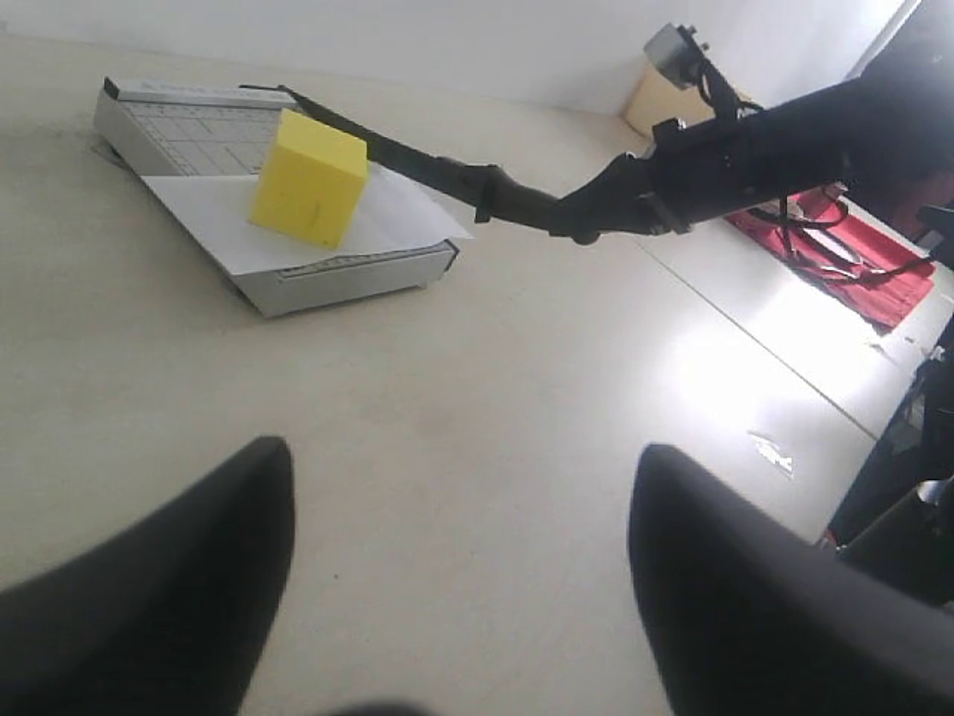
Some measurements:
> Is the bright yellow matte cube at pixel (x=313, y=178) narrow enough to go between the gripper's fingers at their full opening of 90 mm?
yes
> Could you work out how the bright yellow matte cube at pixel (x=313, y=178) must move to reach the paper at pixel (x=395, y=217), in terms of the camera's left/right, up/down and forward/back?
right: 41 mm, then down: 8 mm, then forward: 110 mm
